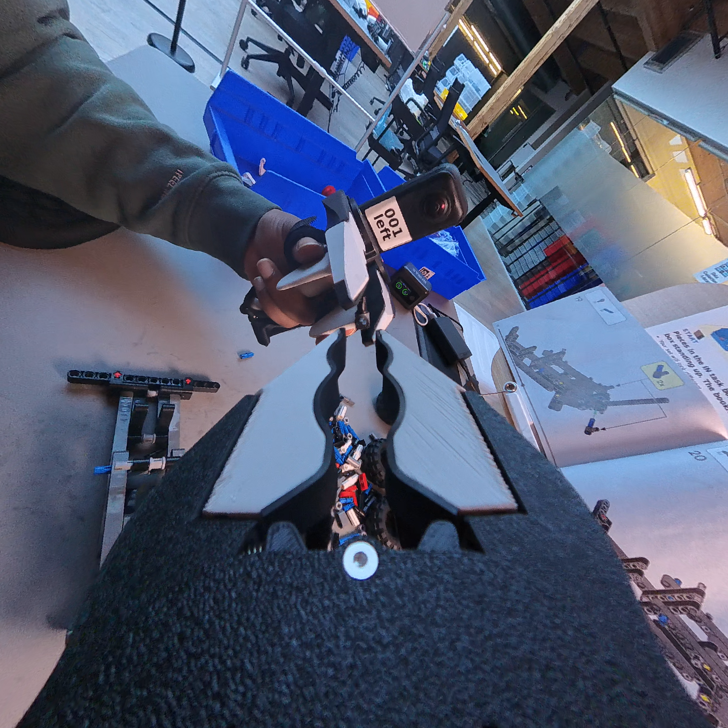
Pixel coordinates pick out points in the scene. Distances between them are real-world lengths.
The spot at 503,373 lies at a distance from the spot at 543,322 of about 3.2 inches.
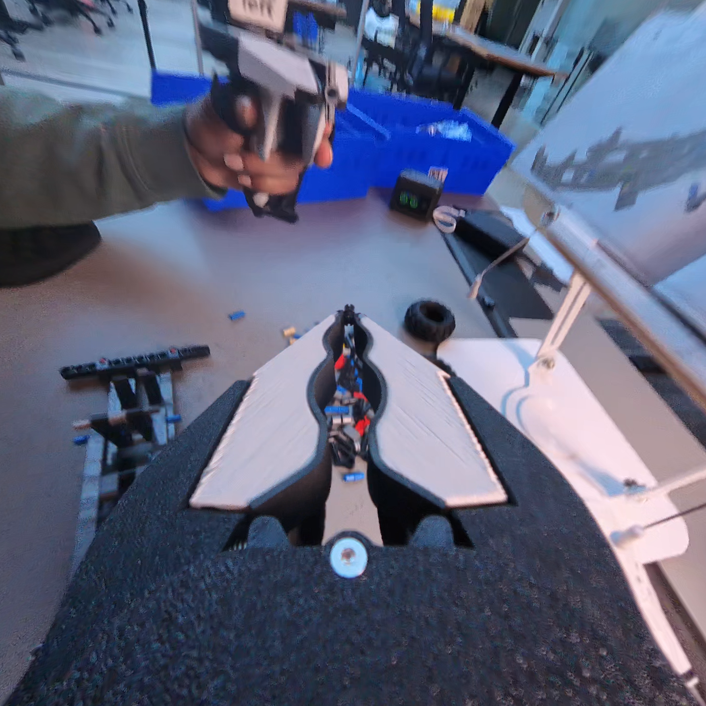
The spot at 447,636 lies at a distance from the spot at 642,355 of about 42.3 inches.
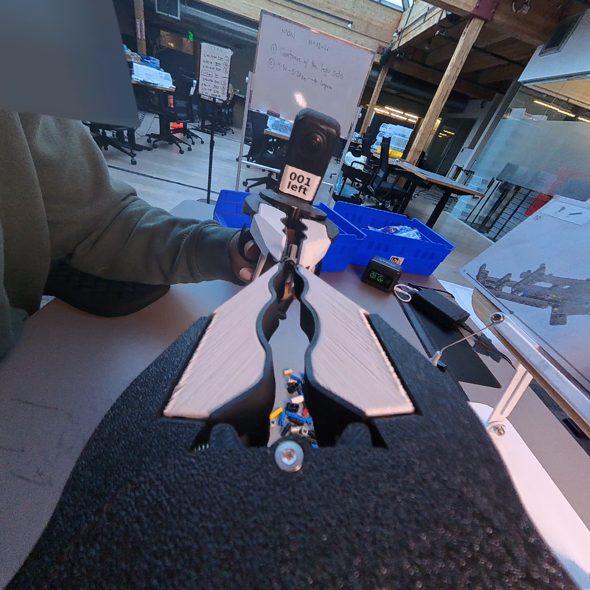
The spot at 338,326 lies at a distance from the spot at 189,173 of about 155.1 inches.
